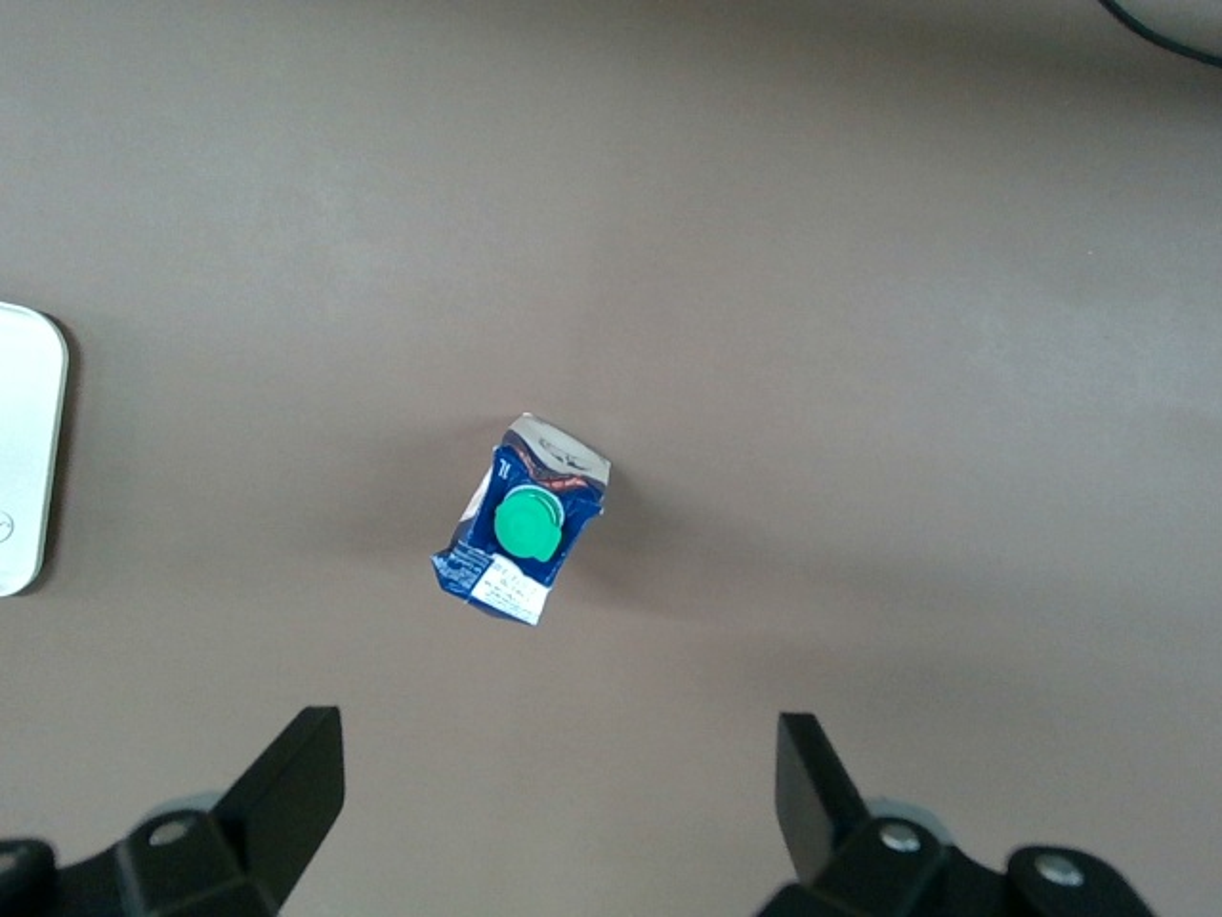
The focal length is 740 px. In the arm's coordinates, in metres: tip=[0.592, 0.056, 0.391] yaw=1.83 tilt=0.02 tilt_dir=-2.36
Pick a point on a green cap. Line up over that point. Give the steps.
Green cap: pixel (527, 520)
Spot straight below the gripper: (602, 491)
Offset right in the image ≈ -0.032 m
Offset up in the image ≈ 0.014 m (measured in the arm's xy plane; from this camera angle, the point appears below the landing spot)
Image right, in the arm's axes = (cos(yaw), sin(yaw)) = (cos(1.83), sin(1.83)) = (-0.256, 0.967)
Image up, in the arm's axes = (-sin(yaw), cos(yaw)) = (-0.967, -0.256)
Move = offset right * image right + offset up * image up = -0.032 * (-0.256, 0.967) + 0.014 * (-0.967, -0.256) = (-0.005, -0.035) m
New position = tip + move = (0.592, 0.056) + (-0.005, -0.035) = (0.587, 0.021) m
Distance to move = sqrt((-0.005)^2 + (-0.035)^2) = 0.035 m
Lined up to begin with (within 0.02 m)? 0.035 >= 0.02, so no
